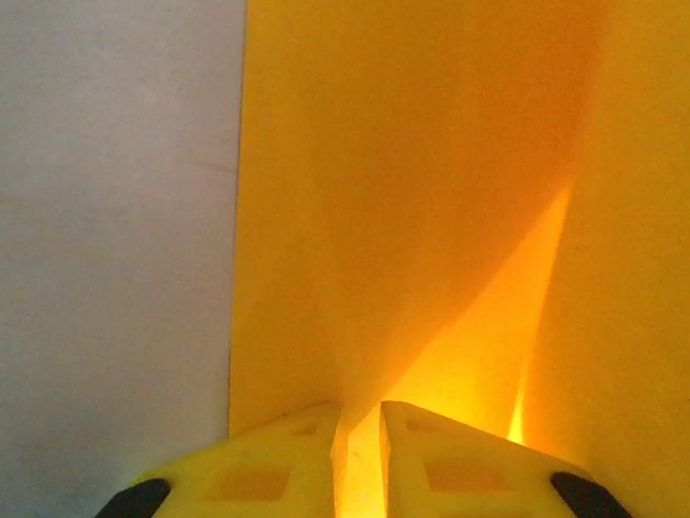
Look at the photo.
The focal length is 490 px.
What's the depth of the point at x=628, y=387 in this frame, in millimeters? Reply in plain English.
Around 63 millimetres.

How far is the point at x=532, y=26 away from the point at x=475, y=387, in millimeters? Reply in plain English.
About 63 millimetres, straight-line.

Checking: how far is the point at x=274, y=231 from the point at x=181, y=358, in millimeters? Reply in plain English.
Straight line: 22 millimetres.

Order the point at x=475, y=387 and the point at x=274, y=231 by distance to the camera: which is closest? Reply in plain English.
The closer one is the point at x=274, y=231.

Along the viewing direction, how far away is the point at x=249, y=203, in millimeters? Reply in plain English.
It's 65 millimetres away.

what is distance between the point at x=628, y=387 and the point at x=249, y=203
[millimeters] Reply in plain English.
About 55 millimetres, straight-line.

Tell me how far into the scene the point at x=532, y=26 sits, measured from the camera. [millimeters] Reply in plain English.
Somewhere near 73 millimetres.

